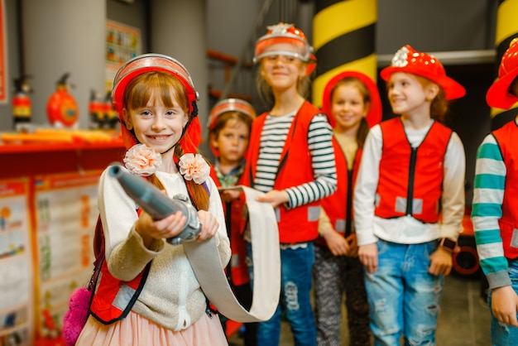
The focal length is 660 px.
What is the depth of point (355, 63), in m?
3.363
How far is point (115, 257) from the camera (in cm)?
170.7
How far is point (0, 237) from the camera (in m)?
2.779
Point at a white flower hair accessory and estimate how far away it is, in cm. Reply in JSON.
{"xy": [142, 160], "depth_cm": 177.5}
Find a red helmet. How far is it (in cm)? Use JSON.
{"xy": [164, 67], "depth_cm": 182.9}
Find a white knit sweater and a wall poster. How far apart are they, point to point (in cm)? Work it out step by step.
White knit sweater: pixel (168, 259), depth ~ 179.5 cm
Wall poster: pixel (63, 244), depth ~ 312.1 cm
Offset across the image ~ 68.9 cm
Depth offset = 312.1 - 179.5 = 132.6 cm
Total distance = sqrt(offset across the image**2 + depth offset**2) = sqrt(68.9**2 + 132.6**2) = 149.4 cm
